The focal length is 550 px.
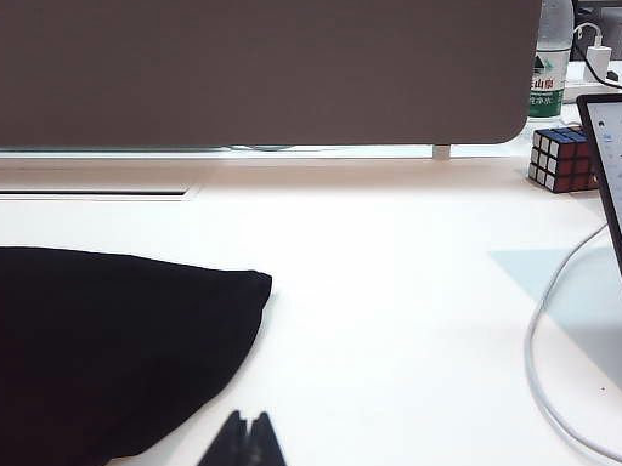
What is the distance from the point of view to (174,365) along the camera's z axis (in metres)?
0.347

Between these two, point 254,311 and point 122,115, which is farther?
point 122,115

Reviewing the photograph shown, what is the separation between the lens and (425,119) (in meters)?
0.710

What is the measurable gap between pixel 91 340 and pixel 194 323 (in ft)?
0.221

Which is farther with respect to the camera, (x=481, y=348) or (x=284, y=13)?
(x=284, y=13)

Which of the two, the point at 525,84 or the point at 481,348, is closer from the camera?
the point at 481,348

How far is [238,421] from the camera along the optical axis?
0.314 m

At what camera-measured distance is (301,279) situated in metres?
0.471

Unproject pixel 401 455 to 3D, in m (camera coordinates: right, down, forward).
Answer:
(0.049, 0.120, 0.303)

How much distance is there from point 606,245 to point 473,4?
0.315m

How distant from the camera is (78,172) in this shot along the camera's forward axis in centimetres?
73.5

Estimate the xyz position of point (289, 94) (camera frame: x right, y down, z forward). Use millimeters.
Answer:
(-28, -180, 710)

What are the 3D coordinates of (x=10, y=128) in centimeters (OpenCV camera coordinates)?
(-42.4, -14.8, 77.4)

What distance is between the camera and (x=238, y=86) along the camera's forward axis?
711mm

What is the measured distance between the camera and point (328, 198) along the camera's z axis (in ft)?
2.073

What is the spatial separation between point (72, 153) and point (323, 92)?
0.390m

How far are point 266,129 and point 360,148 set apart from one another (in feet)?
0.461

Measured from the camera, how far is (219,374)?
35.3 centimetres

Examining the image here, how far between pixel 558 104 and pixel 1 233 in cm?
74.5

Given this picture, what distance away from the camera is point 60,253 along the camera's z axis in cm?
46.7

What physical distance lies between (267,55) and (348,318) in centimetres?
40.3
